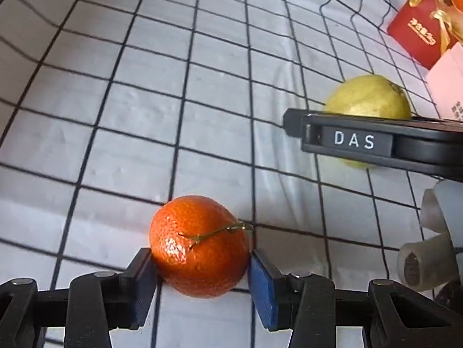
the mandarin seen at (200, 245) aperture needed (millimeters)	42
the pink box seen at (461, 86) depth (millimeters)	329
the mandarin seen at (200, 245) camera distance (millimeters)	133
